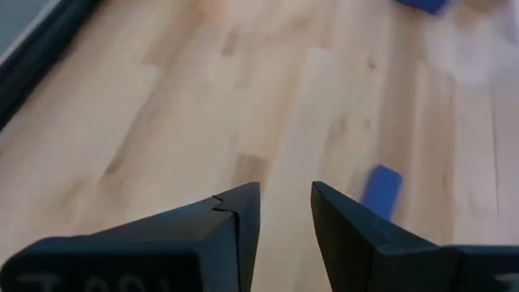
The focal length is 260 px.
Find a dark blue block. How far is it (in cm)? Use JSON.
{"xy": [384, 181], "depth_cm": 24.3}
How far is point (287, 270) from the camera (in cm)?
20.7
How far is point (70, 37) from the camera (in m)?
0.257
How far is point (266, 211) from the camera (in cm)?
22.2
